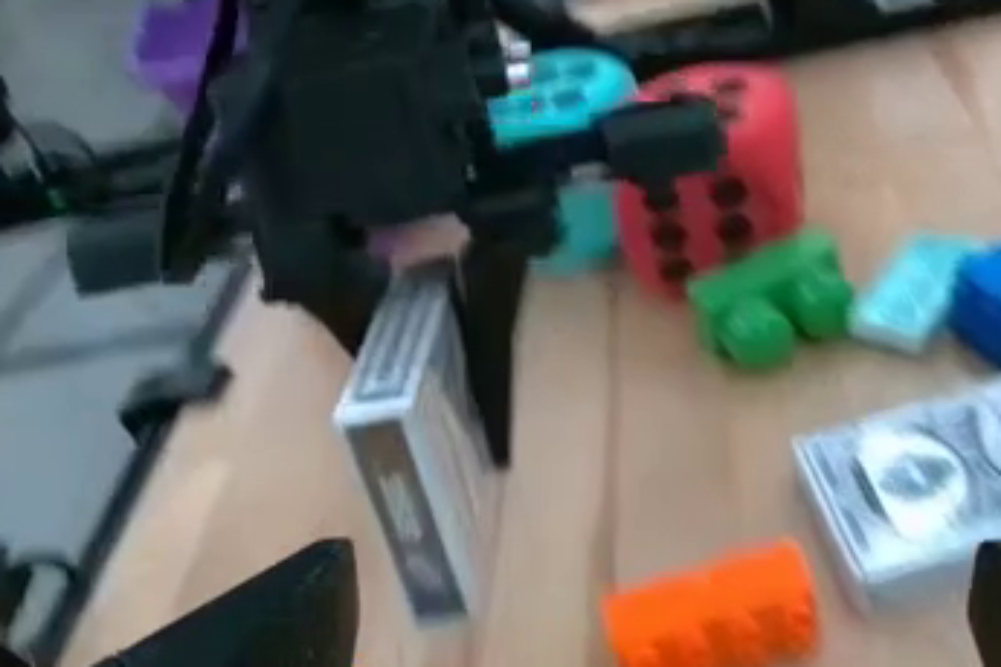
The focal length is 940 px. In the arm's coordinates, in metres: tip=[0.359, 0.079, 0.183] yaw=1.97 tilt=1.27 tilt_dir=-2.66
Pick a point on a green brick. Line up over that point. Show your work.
Green brick: at (767, 303)
Going straight down, the gripper lands: below the picture
Error right in the picture ~ 0.029 m
Error up in the picture ~ 0.264 m
Picture right, in the arm's axes = (cos(yaw), sin(yaw)) = (cos(1.97), sin(1.97)) = (-0.389, 0.921)
Picture up, in the arm's axes = (-sin(yaw), cos(yaw)) = (-0.921, -0.389)
Move = error right * picture right + error up * picture up = 0.029 * (-0.389, 0.921) + 0.264 * (-0.921, -0.389) = (-0.254, -0.076) m
New position = tip + move = (0.359, 0.079) + (-0.254, -0.076) = (0.105, 0.003) m
Distance to move = sqrt((-0.254)**2 + (-0.076)**2) = 0.265 m
Lined up before moving (within 0.02 m)? 0.265 >= 0.02, so no
